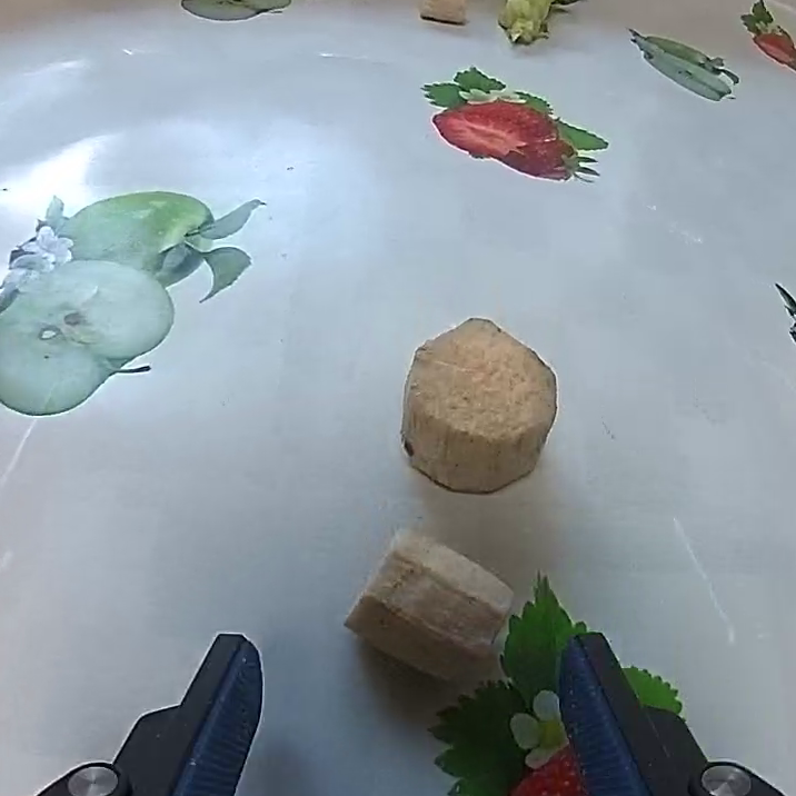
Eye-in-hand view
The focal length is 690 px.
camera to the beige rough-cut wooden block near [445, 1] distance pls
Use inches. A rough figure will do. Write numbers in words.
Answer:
Twelve inches
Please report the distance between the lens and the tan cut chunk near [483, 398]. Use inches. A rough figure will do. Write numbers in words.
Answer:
Six inches
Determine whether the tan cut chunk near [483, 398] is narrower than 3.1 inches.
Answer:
Yes
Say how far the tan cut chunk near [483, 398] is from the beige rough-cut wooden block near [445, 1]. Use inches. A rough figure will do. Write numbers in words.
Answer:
Eleven inches
